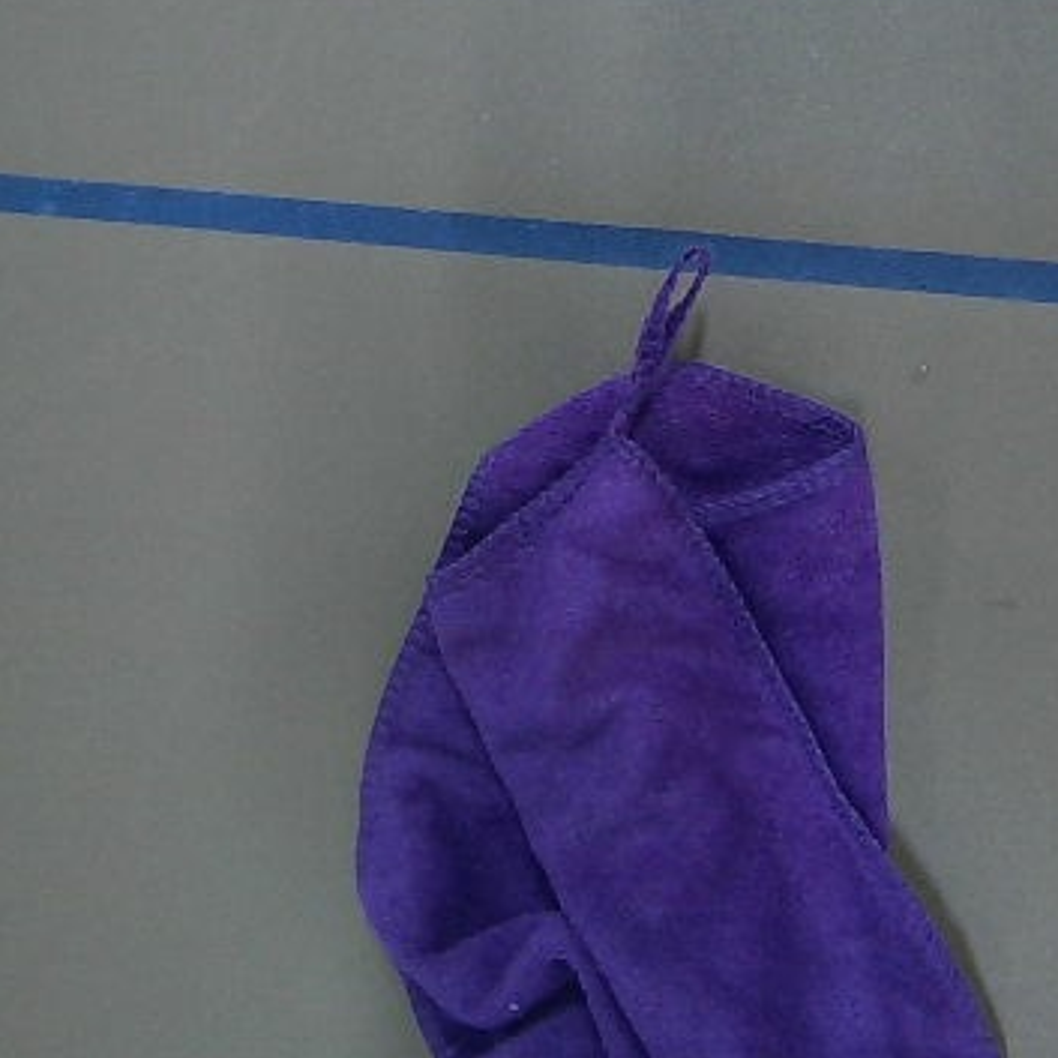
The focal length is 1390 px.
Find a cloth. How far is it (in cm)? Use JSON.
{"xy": [639, 900], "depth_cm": 31.7}
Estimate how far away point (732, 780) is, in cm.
32.6
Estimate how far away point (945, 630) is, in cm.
33.8
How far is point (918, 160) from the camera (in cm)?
34.2
